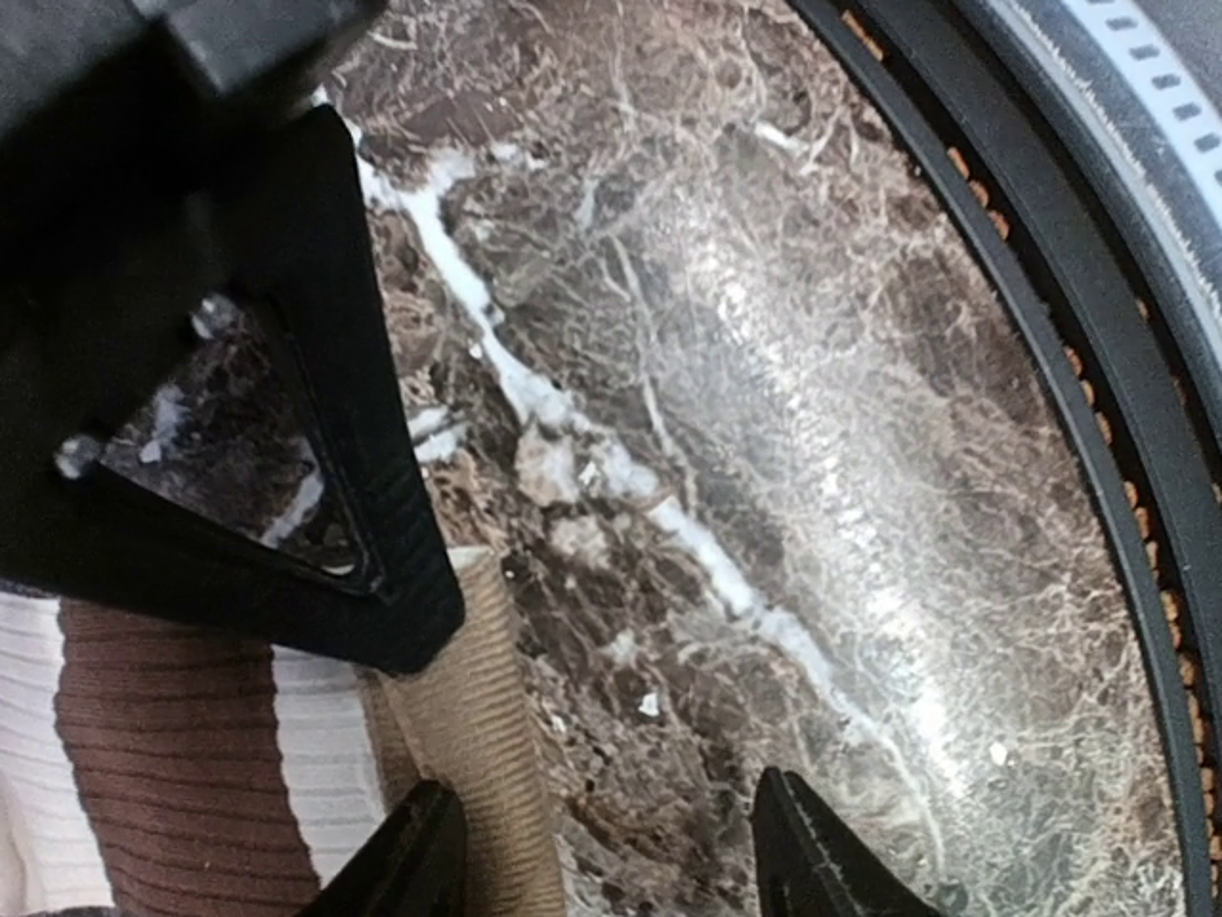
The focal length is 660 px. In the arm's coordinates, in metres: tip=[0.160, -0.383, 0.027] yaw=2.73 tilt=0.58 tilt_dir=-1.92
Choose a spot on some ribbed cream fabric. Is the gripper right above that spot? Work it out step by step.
Ribbed cream fabric: at (464, 721)
Where the gripper would land: (613, 780)
Offset right in the picture: about -0.025 m
Offset up in the picture: about 0.012 m
Picture right, in the arm's axes = (cos(yaw), sin(yaw)) = (cos(2.73), sin(2.73)) = (-0.916, 0.400)
Picture up, in the arm's axes = (-sin(yaw), cos(yaw)) = (-0.400, -0.916)
Move = offset right * picture right + offset up * picture up = -0.025 * (-0.916, 0.400) + 0.012 * (-0.400, -0.916) = (0.018, -0.021) m
Goal = tip + move = (0.160, -0.383) + (0.018, -0.021) = (0.178, -0.404) m
Length of the move = sqrt(0.018^2 + (-0.021)^2) = 0.028 m
Lined up (within 0.02 m)? 0.028 >= 0.02, so no
